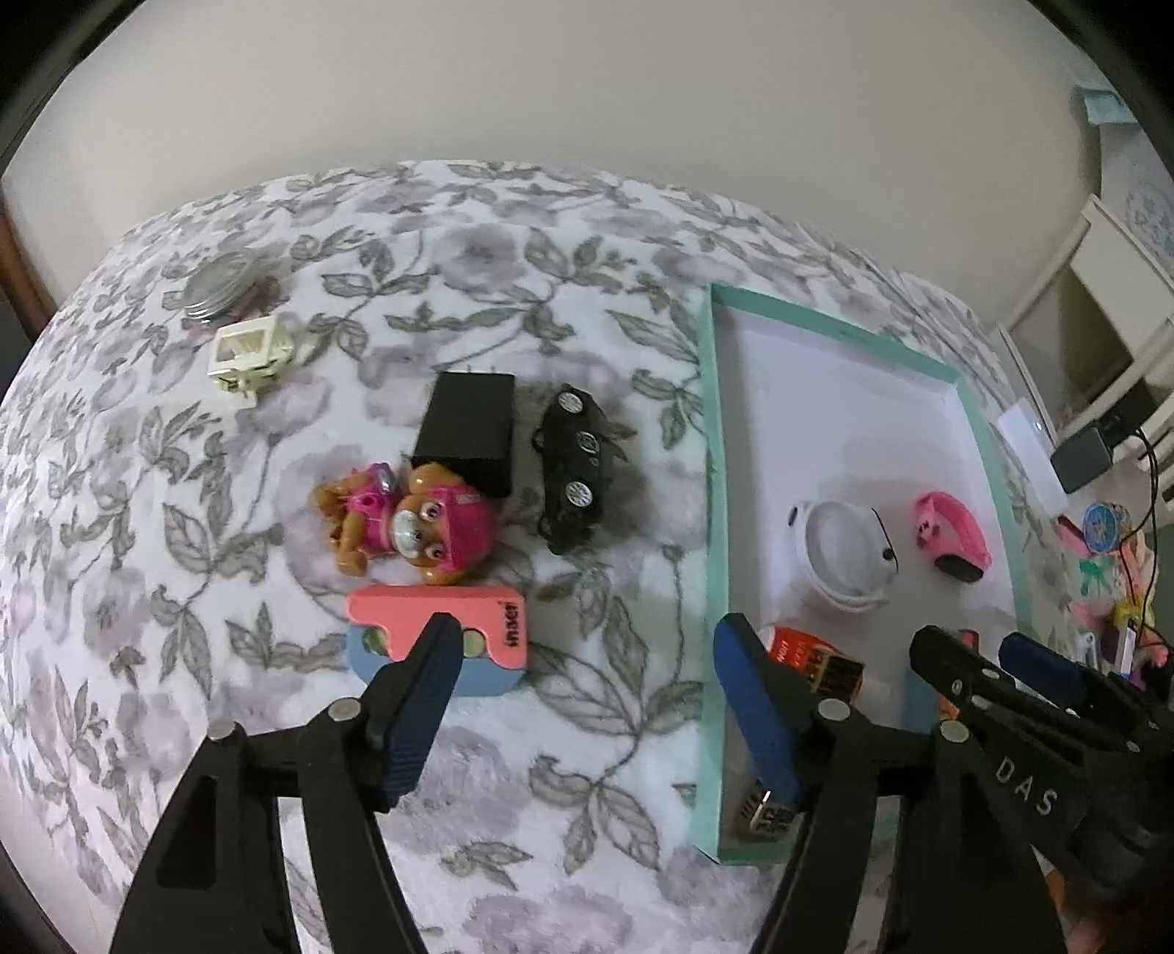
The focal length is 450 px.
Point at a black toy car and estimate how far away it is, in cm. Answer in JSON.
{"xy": [572, 442], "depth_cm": 17.9}
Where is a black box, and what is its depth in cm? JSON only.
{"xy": [467, 432], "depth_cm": 17.9}
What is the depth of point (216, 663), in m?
0.146
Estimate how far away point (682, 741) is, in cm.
16.2
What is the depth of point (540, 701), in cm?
16.3
